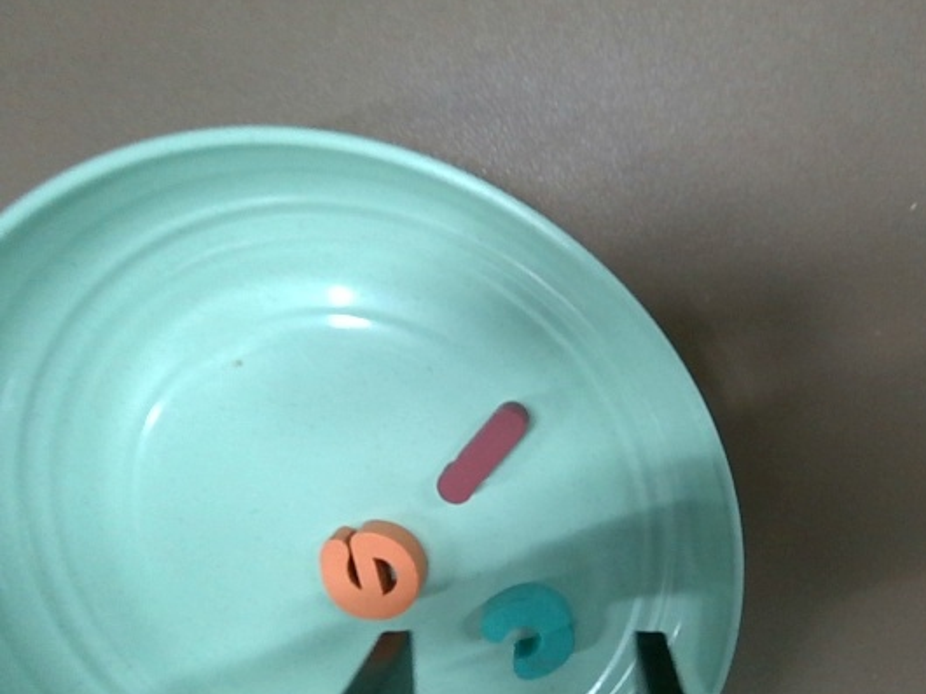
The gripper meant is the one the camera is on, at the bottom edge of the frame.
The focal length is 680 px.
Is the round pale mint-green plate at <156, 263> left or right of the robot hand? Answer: The round pale mint-green plate at <156, 263> is positioned to the gripper's left.
